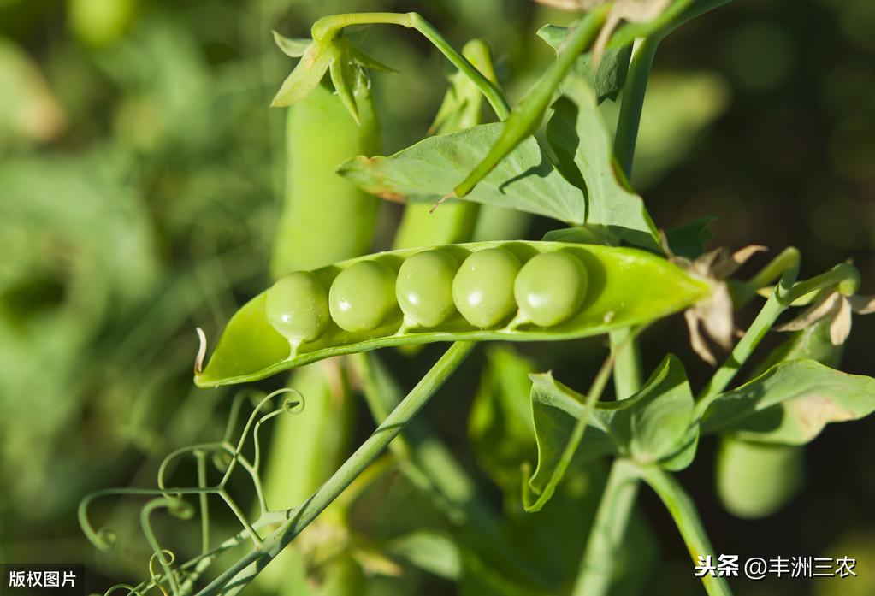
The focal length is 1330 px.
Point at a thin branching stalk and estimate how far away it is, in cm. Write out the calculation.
Position in the image: (339, 478)
Edges: (221, 593), (473, 344)
Size in the image = √((473 − 221)² + (593 − 344)²) = 354 px
Physical size ≈ 4.9 cm
Depth = focal length × physical size ÷ size in the image = 1330 × 4.9 ÷ 354 = 18.4 cm
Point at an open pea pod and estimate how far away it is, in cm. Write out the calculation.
Position in the image: (534, 280)
Edges: (219, 339), (706, 284)
Size in the image = √((706 − 219)² + (339 − 284)²) = 490 px
Physical size ≈ 7.0 cm
Depth = focal length × physical size ÷ size in the image = 1330 × 7.0 ÷ 490 = 19.0 cm
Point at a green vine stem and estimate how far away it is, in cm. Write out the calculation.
Position in the image: (623, 362)
Edges: (602, 593), (641, 42)
Size in the image = √((641 − 602)² + (593 − 42)²) = 552 px
Physical size ≈ 8.8 cm
Depth = focal length × physical size ÷ size in the image = 1330 × 8.8 ÷ 552 = 21.2 cm
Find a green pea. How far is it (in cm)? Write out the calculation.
Position in the image: (486, 287)
Edges: (475, 326), (496, 249)
Size in the image = √((496 − 475)² + (326 − 249)²) = 80 px
Physical size ≈ 1.1 cm
Depth = focal length × physical size ÷ size in the image = 1330 × 1.1 ÷ 80 = 18.3 cm
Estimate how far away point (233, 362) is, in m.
0.20
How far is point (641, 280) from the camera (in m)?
0.18
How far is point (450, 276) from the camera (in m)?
0.19
